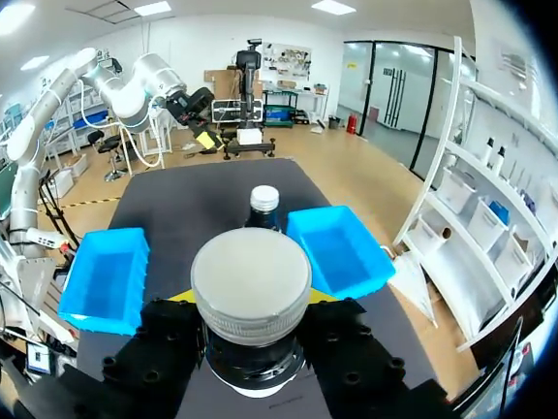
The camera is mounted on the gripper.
estimated depth of the standing bottle located at 263,205:
0.29 m.
estimated depth of the cap located at 251,273:
0.07 m.
estimated depth of point 227,102:
3.23 m.
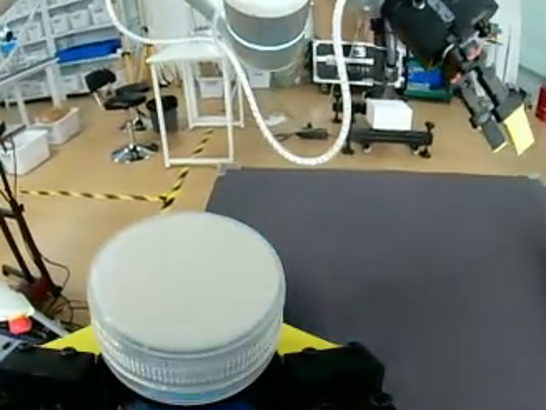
estimated depth of point 368,342:
0.32 m.
estimated depth of point 272,209:
0.51 m.
estimated depth of point 168,90:
3.50 m.
